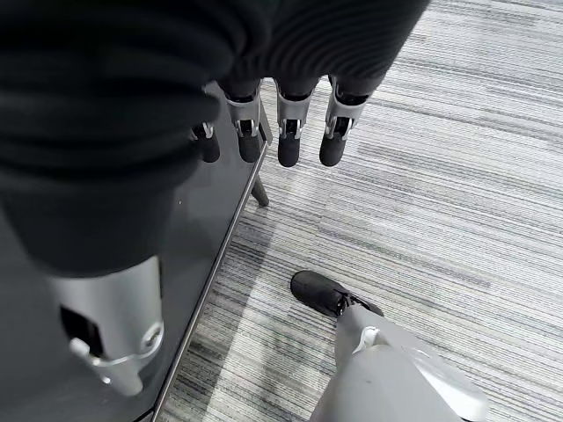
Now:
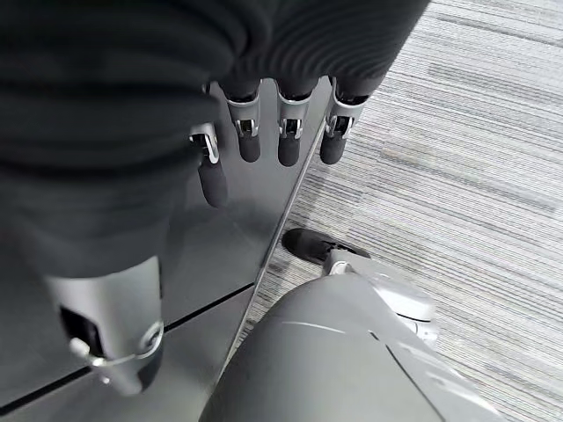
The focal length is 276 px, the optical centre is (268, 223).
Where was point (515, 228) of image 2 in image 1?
[452, 304]
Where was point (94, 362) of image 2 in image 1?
on the gripper
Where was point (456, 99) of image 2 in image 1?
[385, 177]
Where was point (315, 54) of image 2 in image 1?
on the gripper
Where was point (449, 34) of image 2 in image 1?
[374, 117]
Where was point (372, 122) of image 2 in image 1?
[308, 198]
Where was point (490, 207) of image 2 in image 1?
[426, 283]
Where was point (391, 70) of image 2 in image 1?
hidden
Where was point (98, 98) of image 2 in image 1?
on the gripper
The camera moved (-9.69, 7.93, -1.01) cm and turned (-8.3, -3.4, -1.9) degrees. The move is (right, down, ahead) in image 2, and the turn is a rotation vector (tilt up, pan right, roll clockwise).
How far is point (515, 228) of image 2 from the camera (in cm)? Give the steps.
Match in image 1: (452, 304)
Lens distortion: small
With the camera's turn undone = (452, 304) rotated by (8.3, 3.4, 1.9) degrees = (468, 271)
Shift in x = 468 − 515 = -47 px
Pixels from centre = 468 − 268 = 200 px
Depth = (focal length × move right − pixels from centre × move ahead) / shift = (276 × (-9.69) − 200 × (-1.01)) / (-47) = (-2674.44 − (-202)) / (-47) = -2472.44 / (-47) = 52.6 cm
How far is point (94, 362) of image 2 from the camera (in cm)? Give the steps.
Match in image 1: it moves with the camera, so can't triangulate
Estimated depth ≈ 7.5 cm
